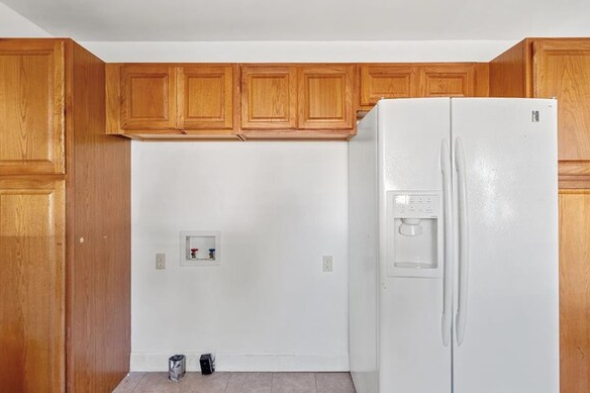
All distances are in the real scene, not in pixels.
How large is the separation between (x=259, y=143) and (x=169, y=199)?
0.76 m

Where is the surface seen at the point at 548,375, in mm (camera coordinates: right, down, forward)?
(1134, 801, 1685)

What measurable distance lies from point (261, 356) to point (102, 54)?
238 centimetres

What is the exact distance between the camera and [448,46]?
2.50 m

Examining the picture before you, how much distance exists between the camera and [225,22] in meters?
2.18

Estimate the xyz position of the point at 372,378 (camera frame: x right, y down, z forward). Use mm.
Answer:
(385, 908, 1856)

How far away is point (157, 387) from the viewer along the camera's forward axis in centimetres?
238

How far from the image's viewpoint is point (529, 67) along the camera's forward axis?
6.26 feet

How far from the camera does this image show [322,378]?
8.28ft

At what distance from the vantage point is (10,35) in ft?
6.64

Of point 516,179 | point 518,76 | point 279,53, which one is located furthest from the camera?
point 279,53

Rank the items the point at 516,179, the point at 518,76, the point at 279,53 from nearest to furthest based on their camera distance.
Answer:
the point at 516,179 < the point at 518,76 < the point at 279,53

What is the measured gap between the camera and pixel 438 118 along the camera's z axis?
1.66m

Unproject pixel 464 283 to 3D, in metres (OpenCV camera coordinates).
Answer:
(0.74, 0.38, 1.63)

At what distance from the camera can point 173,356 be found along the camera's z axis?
2560mm

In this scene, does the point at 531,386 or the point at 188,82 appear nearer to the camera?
the point at 531,386

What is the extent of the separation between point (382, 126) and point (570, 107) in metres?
1.05

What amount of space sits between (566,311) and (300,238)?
5.08 feet

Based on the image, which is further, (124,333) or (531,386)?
(124,333)

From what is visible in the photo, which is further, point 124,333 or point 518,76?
point 124,333

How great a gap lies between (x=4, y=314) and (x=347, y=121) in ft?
6.99

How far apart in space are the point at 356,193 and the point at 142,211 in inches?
59.3

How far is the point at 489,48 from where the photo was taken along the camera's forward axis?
8.23 feet
